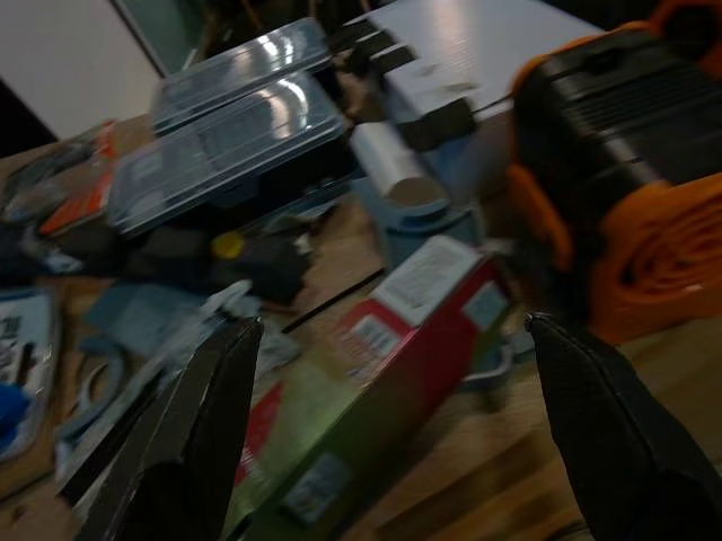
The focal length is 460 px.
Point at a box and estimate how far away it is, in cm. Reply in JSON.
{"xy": [342, 408], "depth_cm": 14.7}
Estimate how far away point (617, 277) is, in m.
0.138
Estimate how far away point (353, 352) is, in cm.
15.9
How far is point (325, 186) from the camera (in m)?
0.297
